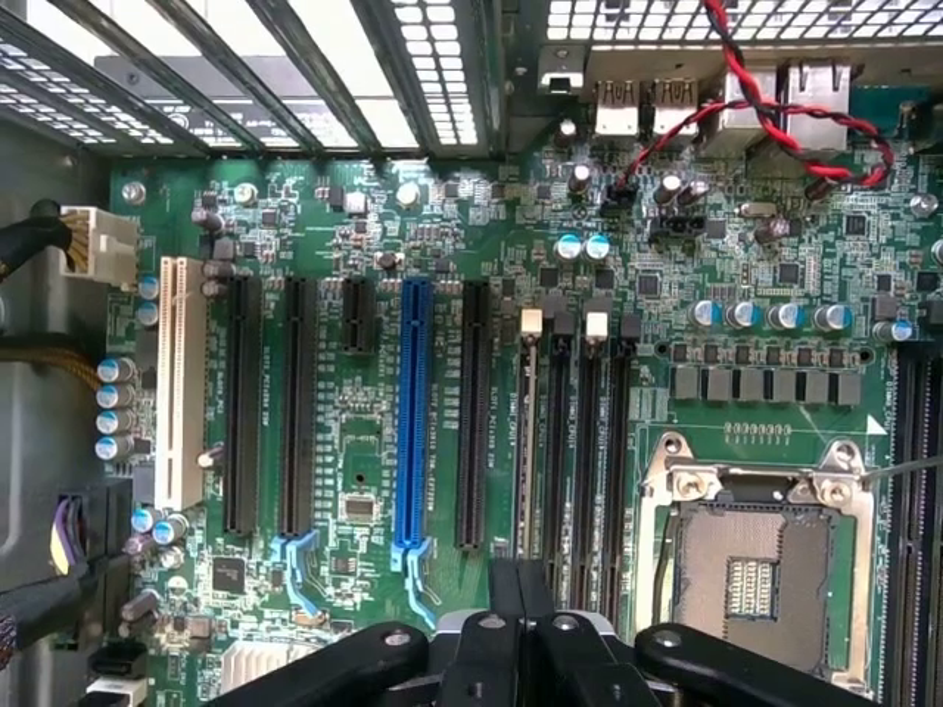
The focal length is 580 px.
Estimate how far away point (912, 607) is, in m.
0.190
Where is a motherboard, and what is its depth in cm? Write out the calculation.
Location: (404, 374)
Opposite edges: (99, 424), (925, 412)
Span in the image = √((925 - 99)² + (424 - 412)²) = 826 px
Real span ≈ 28.0 cm
Distance = focal length · real span / span in the image = 580 · 28.0 / 826 = 19.7 cm
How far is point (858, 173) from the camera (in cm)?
19.1
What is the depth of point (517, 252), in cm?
20.0
